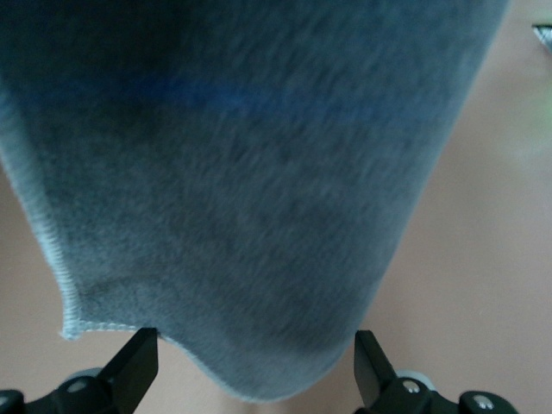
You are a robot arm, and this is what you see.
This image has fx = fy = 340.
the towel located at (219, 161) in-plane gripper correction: left 0.013 metres, up 0.084 metres
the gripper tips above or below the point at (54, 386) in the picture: above
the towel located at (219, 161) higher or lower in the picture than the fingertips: higher
